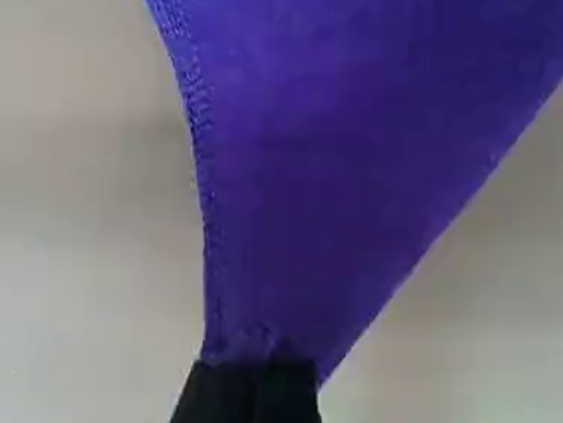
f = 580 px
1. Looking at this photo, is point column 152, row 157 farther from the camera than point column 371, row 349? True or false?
false
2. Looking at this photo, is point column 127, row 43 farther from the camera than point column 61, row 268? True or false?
false
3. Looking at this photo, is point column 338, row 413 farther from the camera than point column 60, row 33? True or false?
true
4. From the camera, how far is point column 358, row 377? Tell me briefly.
Point column 358, row 377 sits about 34.1 cm away.
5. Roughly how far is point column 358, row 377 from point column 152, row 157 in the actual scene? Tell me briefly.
About 18.0 cm apart.
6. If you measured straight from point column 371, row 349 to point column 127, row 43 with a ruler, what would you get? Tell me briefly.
About 20.5 cm, straight-line.
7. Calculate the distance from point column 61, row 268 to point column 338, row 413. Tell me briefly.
19.2 cm or so.
